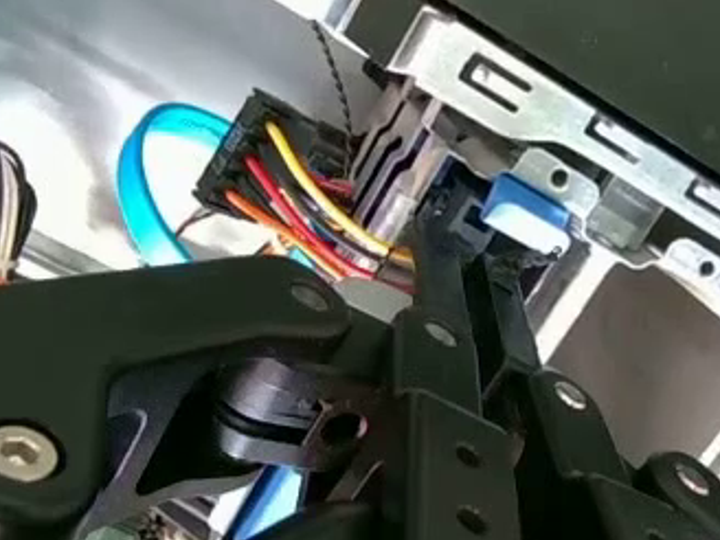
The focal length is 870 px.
<question>Estimate depth: the spot at pixel (194, 209).
a. 21.7 inches
b. 12.7 inches</question>
<answer>b</answer>
<question>From where the camera is, is the spot at pixel (345, 532) the more distant one compared to the spot at pixel (488, 271)?
a. No
b. Yes</question>
<answer>a</answer>
<question>Need to know how much deeper the spot at pixel (422, 110) is than the spot at pixel (93, 380).
a. 8.7 inches
b. 4.3 inches
c. 6.1 inches</question>
<answer>b</answer>
<question>In this photo, does the spot at pixel (624, 12) lie less than 9 inches from the point the shot was taken from?
a. No
b. Yes</question>
<answer>b</answer>
<question>Distance of the spot at pixel (152, 97) from the lens?
a. 12.3 inches
b. 6.5 inches
c. 43.9 inches
d. 23.2 inches</question>
<answer>a</answer>
